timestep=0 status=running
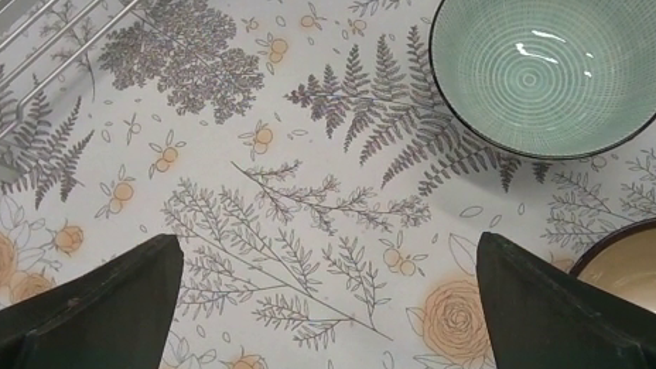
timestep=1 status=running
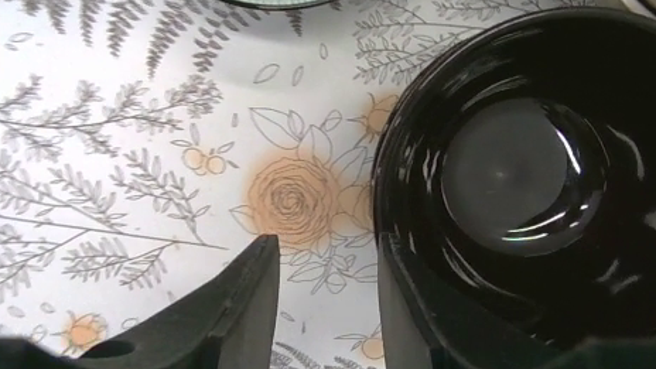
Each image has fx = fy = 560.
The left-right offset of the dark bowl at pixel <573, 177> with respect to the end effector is 8.9 centimeters to the right.
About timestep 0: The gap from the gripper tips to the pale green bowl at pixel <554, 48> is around 21.0 centimeters.
